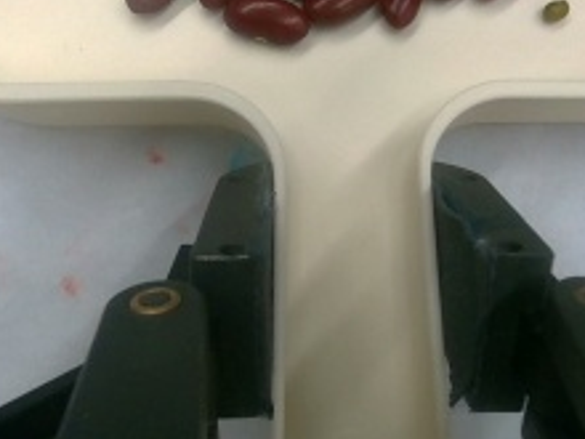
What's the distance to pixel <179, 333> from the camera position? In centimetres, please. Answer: 6.1 centimetres
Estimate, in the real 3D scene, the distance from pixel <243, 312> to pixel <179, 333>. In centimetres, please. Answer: 1.1 centimetres
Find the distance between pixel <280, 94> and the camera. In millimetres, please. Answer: 108 millimetres
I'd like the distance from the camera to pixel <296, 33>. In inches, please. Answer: 4.2 inches
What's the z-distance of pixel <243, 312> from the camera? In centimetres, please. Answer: 7.1 centimetres
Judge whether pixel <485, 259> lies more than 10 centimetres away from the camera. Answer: no
